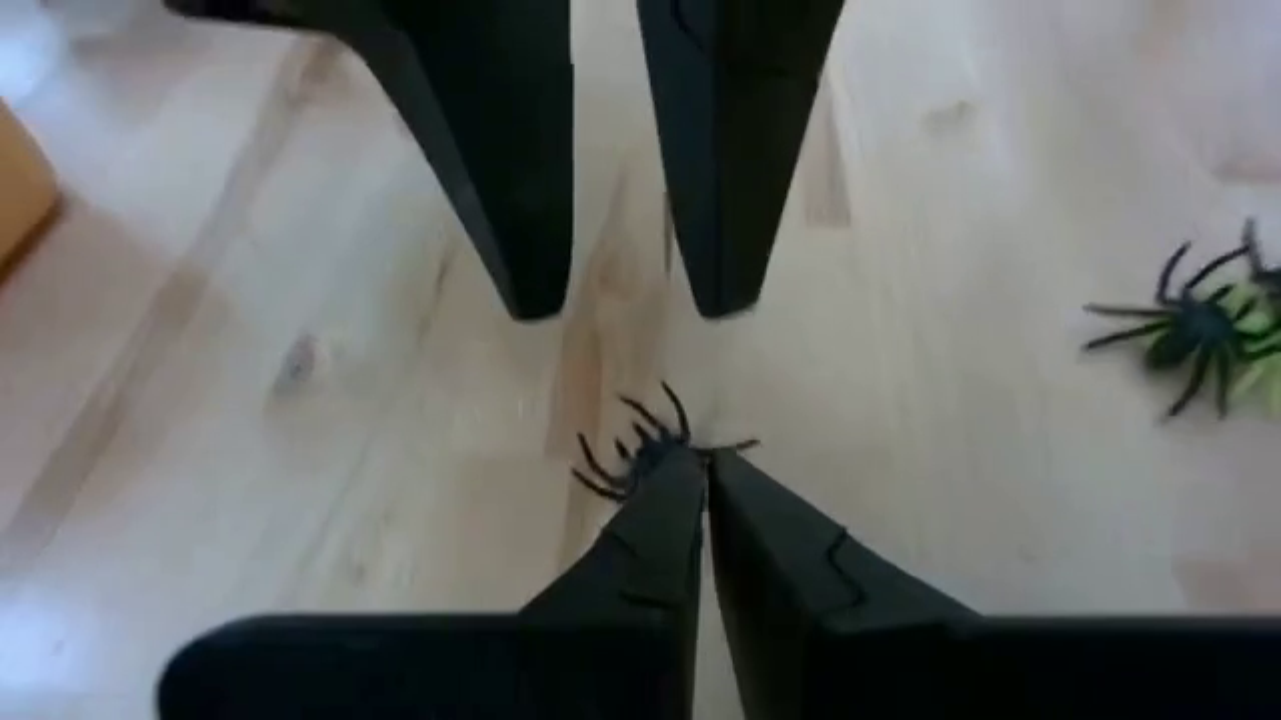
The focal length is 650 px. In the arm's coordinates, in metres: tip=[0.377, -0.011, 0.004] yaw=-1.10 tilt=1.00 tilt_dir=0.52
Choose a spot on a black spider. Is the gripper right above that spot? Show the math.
Black spider: pixel (1193, 323)
Spot straight below the gripper: (706, 507)
Gap right in the image ≈ 0.097 m
Gap up in the image ≈ 0.032 m
Image right, in the arm's axes = (cos(yaw), sin(yaw)) = (cos(-1.10), sin(-1.10)) = (0.454, -0.891)
Image up, in the arm's axes = (-sin(yaw), cos(yaw)) = (0.891, 0.454)
Move = gap right × image right + gap up × image up = 0.097 × (0.454, -0.891) + 0.032 × (0.891, 0.454) = (0.073, -0.072) m
Goal = tip + move = (0.377, -0.011) + (0.073, -0.072) = (0.450, -0.083) m
Distance to move = √(0.073² + (-0.072)²) = 0.103 m
Lined up (within 0.02 m)? 0.103 ≥ 0.02, so no
